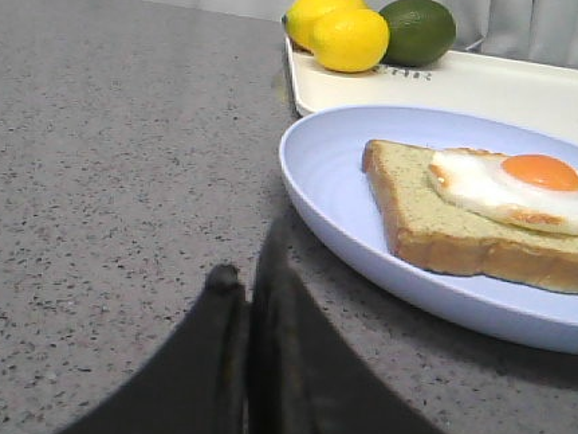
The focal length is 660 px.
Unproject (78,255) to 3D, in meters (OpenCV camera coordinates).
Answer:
(-0.088, 0.016, 0.274)

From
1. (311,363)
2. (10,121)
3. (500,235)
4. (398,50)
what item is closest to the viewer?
(311,363)

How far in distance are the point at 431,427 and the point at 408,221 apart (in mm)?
231

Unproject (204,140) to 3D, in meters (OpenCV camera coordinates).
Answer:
(-0.053, -0.048, 0.406)

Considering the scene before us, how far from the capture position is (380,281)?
10.52 inches

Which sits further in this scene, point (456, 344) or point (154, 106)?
point (154, 106)

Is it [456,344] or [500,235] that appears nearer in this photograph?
[456,344]

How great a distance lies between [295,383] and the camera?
8.1 cm

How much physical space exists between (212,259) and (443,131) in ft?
0.707

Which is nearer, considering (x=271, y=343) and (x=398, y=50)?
(x=271, y=343)

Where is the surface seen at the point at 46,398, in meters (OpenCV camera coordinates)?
(-0.075, 0.055, 0.205)

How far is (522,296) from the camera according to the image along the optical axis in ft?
0.991

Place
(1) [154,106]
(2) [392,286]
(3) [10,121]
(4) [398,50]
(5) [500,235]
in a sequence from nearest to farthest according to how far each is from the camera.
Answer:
(2) [392,286] → (5) [500,235] → (3) [10,121] → (1) [154,106] → (4) [398,50]

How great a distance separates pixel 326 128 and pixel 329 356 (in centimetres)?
31.0

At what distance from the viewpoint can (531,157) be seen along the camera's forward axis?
35.9cm

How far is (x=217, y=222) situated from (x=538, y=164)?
0.171 meters

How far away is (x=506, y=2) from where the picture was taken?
772 millimetres

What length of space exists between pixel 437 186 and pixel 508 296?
0.063m

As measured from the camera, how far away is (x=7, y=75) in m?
0.448

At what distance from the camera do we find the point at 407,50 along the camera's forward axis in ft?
2.062

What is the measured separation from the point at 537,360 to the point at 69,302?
0.592 ft

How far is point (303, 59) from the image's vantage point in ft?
2.003

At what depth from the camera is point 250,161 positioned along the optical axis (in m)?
0.389
